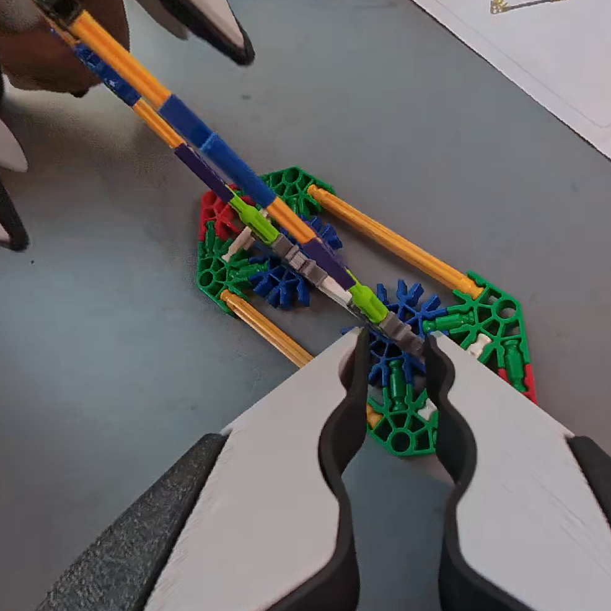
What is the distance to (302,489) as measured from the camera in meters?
0.081

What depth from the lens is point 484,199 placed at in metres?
0.186

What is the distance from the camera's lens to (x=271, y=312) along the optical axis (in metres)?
0.203

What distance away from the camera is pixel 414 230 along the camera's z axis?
19.3 centimetres

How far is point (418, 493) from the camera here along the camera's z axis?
0.146m

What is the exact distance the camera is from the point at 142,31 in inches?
13.04

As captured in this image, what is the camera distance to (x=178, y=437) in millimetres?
195

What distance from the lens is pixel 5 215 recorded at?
0.153m

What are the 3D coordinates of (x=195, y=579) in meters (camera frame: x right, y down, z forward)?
(-0.015, 0.038, 0.068)

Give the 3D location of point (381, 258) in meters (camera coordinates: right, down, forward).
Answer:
(0.030, -0.017, 0.193)

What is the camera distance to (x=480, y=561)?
0.063m

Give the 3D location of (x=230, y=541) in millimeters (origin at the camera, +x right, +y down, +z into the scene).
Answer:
(-11, 36, 73)
